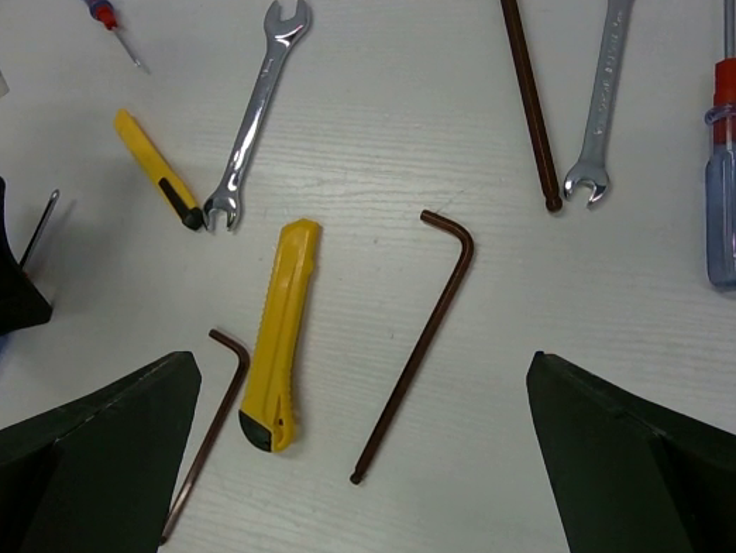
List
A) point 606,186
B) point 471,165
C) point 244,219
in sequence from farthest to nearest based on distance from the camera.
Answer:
point 244,219, point 471,165, point 606,186

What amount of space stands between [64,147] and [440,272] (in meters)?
0.28

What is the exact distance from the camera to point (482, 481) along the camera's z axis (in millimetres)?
266

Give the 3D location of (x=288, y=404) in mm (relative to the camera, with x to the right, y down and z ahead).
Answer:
(-42, 68, 293)

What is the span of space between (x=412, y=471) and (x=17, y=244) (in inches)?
12.25

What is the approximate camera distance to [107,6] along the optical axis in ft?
1.23

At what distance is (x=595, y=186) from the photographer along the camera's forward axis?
267mm

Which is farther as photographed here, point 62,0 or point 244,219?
point 62,0

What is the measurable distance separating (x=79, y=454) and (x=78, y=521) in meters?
0.01

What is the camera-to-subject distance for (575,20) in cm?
28.4

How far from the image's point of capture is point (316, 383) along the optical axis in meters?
0.30

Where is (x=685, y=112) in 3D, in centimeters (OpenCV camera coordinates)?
(14.9, -7.7, 26.2)

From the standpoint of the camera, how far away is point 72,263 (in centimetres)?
36.3

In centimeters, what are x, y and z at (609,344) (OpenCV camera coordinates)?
(11.2, 3.2, 25.8)

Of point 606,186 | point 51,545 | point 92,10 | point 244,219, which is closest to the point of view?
point 51,545

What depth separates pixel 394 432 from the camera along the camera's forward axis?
28.3 centimetres

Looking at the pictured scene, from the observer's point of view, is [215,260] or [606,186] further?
[215,260]

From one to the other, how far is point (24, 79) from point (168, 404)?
383mm

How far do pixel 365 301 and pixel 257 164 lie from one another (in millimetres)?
108

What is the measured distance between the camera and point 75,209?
1.212 feet

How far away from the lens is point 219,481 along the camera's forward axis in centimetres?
30.9

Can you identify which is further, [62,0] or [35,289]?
[62,0]

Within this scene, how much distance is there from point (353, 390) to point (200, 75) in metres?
0.22
